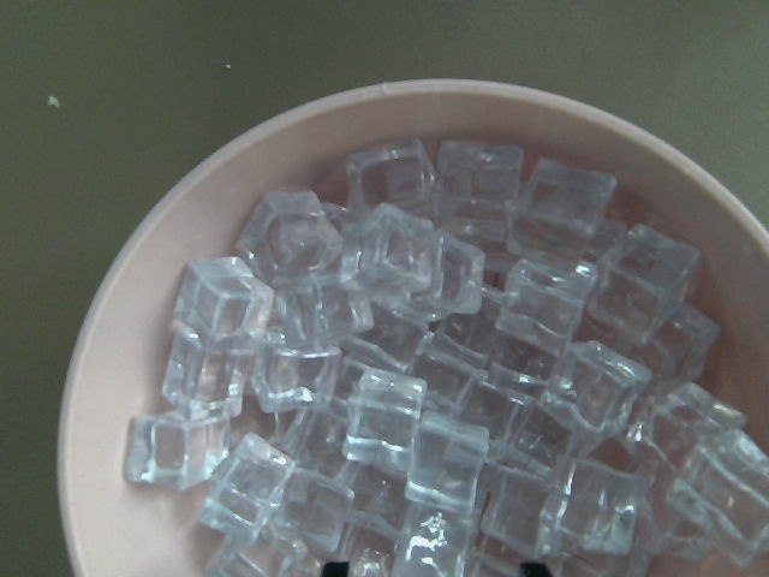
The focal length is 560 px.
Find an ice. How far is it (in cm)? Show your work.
Position in the image: (174, 451)
Opposite edges: (128, 446), (226, 455)
Size in pixels = √((226 − 128)² + (455 − 446)²) = 98 px
Actual size ≈ 3.0 cm
Depth = focal length × actual size ÷ size in pixels = 560 × 3.0 ÷ 98 = 17.1 cm
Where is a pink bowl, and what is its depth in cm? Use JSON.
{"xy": [126, 529], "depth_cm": 16.7}
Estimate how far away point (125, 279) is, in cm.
15.0
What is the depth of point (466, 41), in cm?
23.3
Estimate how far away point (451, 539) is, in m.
0.186
